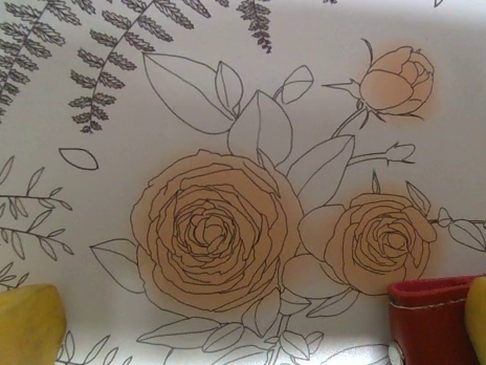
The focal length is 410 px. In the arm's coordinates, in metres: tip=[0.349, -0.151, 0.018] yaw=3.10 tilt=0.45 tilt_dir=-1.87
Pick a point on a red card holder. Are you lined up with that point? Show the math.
Red card holder: at (434, 359)
Going straight down, the gripper lands at: (260, 290)
Gap right in the picture ≈ 0.039 m
Gap up in the picture ≈ -0.014 m
Picture right, in the arm's axes = (cos(yaw), sin(yaw)) = (cos(3.10), sin(3.10)) = (-0.999, 0.042)
Picture up, in the arm's axes = (-sin(yaw), cos(yaw)) = (-0.042, -0.999)
Move = gap right × picture right + gap up × picture up = 0.039 × (-0.999, 0.042) + (-0.014) × (-0.042, -0.999) = (-0.038, 0.016) m
Goal = tip + move = (0.349, -0.151) + (-0.038, 0.016) = (0.311, -0.135) m
Distance to move = √((-0.038)² + 0.016²) = 0.041 m
Lined up (within 0.02 m)? 0.041 ≥ 0.02, so no
